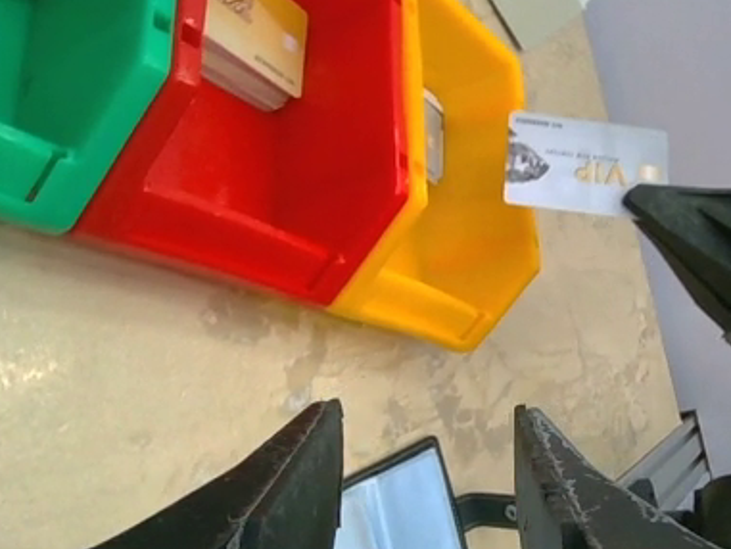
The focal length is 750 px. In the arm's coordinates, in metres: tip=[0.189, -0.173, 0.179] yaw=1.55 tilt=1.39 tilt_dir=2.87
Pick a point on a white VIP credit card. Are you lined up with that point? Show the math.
White VIP credit card: pixel (576, 166)
Where the gripper would land, going straight down: (2, 493)
Offset right in the picture ~ 0.181 m
Offset up in the picture ~ 0.177 m
Picture right, in the arm's axes = (cos(yaw), sin(yaw)) = (cos(1.55), sin(1.55)) = (0.021, 1.000)
Picture up, in the arm's axes = (-sin(yaw), cos(yaw)) = (-1.000, 0.021)
Move = offset right * picture right + offset up * picture up = 0.181 * (0.021, 1.000) + 0.177 * (-1.000, 0.021) = (-0.173, 0.185) m
New position = tip + move = (0.189, -0.173) + (-0.173, 0.185) = (0.016, 0.012) m
Distance to move = sqrt((-0.173)**2 + 0.185**2) = 0.253 m
Lined up (within 0.02 m)? 0.253 >= 0.02, so no
